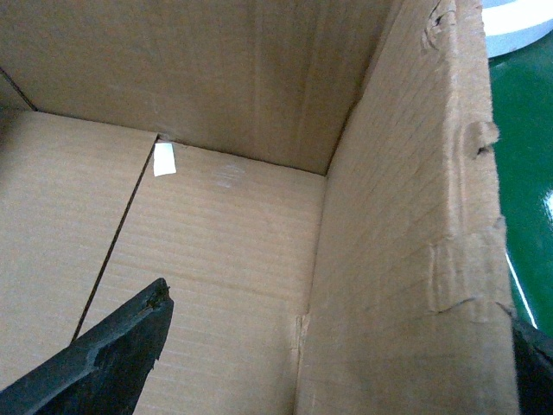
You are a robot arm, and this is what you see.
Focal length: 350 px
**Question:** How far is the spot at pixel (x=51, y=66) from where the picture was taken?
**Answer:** 24.0 cm

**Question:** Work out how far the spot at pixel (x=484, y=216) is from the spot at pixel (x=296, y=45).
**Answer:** 15.1 cm

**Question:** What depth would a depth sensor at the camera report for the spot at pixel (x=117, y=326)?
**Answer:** 7.8 cm

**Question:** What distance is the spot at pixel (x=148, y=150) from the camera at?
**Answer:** 28.5 cm

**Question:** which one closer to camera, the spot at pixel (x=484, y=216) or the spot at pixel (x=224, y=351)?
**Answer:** the spot at pixel (x=484, y=216)

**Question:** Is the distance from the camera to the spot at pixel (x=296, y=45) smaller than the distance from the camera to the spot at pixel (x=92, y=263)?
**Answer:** yes

